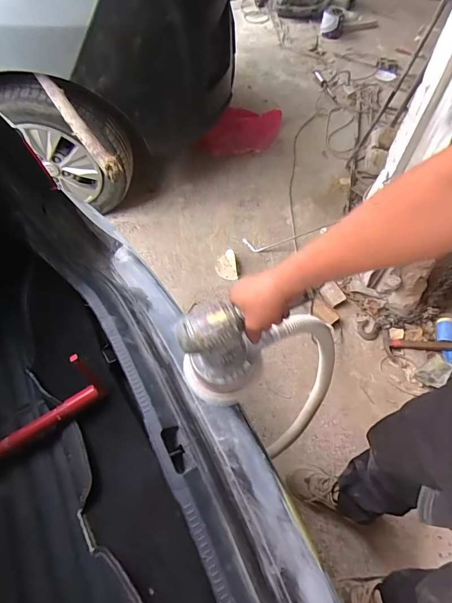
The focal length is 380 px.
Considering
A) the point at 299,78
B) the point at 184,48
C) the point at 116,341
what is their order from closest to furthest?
the point at 116,341 → the point at 184,48 → the point at 299,78

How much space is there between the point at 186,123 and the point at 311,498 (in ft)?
5.208

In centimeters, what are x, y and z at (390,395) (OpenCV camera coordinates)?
(58.2, 33.4, 134.3)

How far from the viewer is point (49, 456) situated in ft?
2.423

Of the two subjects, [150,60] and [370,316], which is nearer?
[150,60]

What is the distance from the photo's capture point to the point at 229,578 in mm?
499

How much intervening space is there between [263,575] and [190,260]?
1.325 metres

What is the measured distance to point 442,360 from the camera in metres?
1.394

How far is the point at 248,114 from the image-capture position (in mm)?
2172

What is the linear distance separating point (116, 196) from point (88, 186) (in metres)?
0.128

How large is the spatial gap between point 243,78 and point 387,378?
2.088 m

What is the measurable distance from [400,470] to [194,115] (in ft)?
5.288

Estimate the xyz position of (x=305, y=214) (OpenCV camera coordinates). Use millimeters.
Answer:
(386, -425, 1844)

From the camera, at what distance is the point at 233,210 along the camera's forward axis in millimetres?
1837

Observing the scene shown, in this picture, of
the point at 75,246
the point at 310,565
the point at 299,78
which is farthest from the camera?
the point at 299,78

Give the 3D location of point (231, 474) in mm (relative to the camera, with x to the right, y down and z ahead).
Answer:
(8, 274, 599)

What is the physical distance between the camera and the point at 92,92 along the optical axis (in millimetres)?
1357

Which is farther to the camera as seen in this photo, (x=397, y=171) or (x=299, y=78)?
(x=299, y=78)

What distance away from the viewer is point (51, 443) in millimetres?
746

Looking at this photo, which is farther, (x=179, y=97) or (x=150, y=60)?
(x=179, y=97)

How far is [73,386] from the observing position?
83.9 cm

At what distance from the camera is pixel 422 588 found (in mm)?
679

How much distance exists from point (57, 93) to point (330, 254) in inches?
46.38
